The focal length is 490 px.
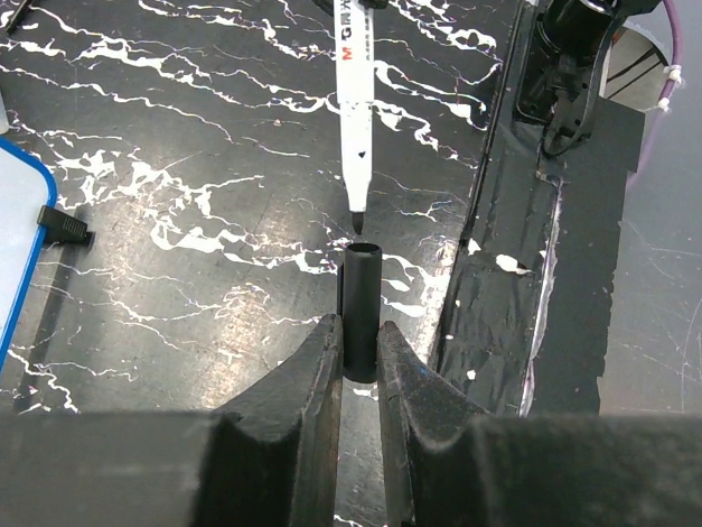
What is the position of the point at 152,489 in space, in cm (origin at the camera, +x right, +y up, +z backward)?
(-1.2, -1.4, -3.0)

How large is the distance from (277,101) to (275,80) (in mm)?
21

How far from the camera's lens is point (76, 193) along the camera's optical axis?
1.157 ft

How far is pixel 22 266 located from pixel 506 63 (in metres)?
0.404

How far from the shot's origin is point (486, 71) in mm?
420

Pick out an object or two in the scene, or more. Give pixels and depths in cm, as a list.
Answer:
- marker (352,118): 12.7 cm

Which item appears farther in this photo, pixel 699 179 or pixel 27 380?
pixel 699 179

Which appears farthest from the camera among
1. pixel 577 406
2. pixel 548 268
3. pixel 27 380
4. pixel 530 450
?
pixel 548 268

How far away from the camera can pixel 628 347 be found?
0.352m

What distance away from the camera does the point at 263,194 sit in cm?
36.5

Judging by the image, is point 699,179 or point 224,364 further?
point 699,179

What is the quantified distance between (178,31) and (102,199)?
158 millimetres

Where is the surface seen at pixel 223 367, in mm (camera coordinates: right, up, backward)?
(-85, -69, -324)

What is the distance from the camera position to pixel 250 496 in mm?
46

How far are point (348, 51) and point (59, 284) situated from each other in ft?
0.965

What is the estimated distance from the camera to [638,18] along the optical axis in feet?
1.501

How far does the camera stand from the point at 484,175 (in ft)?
1.273

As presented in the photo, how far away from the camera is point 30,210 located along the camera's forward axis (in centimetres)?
31.0
